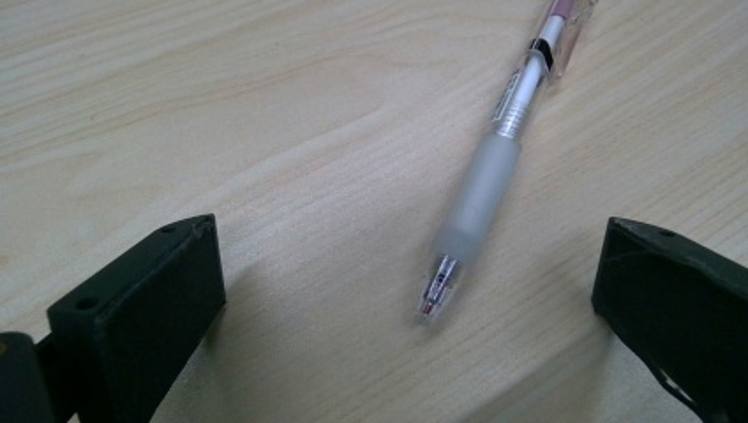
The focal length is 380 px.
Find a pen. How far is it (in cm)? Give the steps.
Position in the image: (463, 231)
Edges: (479, 147), (516, 164)
Span in the image = sqrt((516 - 479)^2 + (164 - 147)^2) = 41 px
Actual span ≈ 1.1 cm
Distance = focal length * actual span / span in the image = 380 * 1.1 / 41 = 10.2 cm
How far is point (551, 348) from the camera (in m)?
0.092
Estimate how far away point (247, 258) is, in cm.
10.3
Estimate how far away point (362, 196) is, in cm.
11.0
